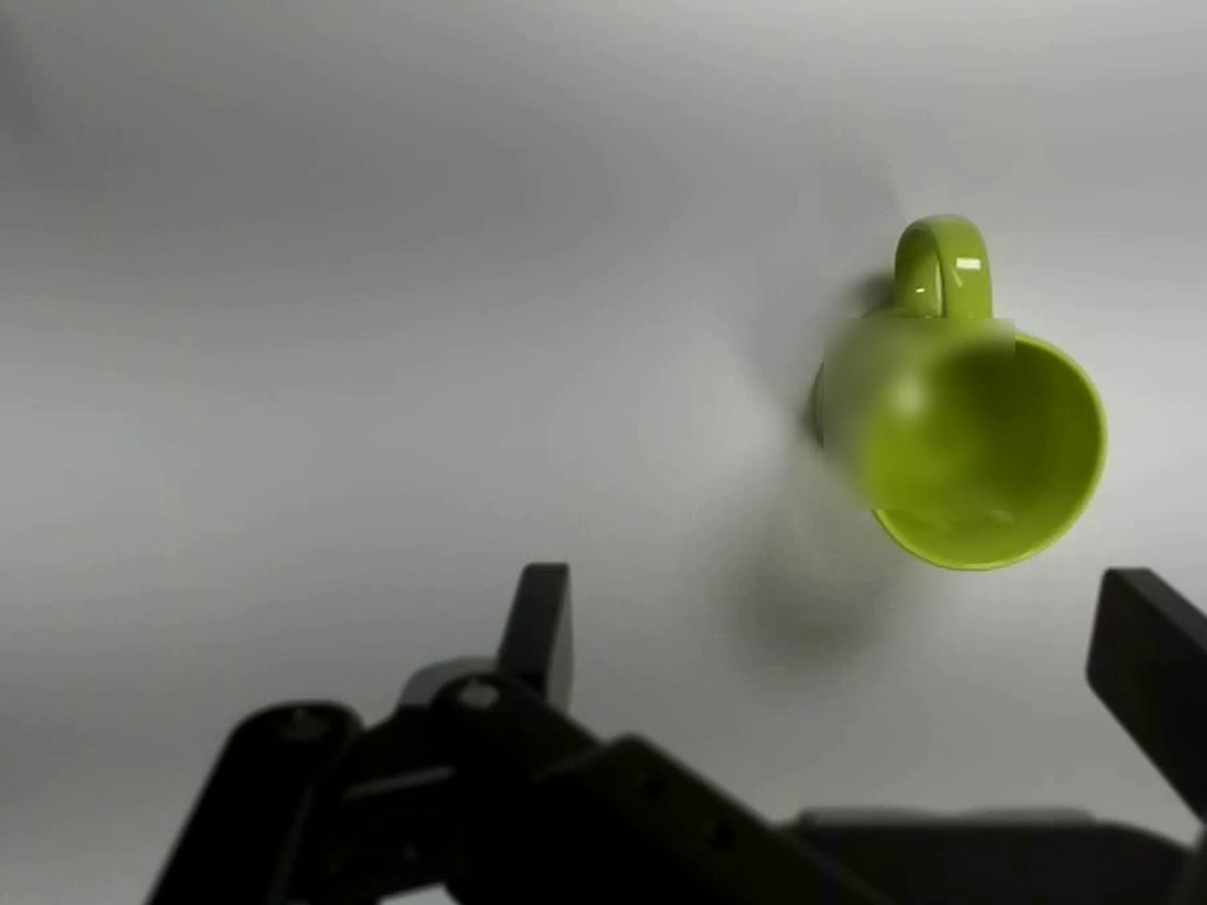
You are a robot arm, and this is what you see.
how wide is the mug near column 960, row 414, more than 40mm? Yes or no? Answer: yes
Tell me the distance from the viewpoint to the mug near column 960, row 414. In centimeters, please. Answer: Roughly 42.4cm.
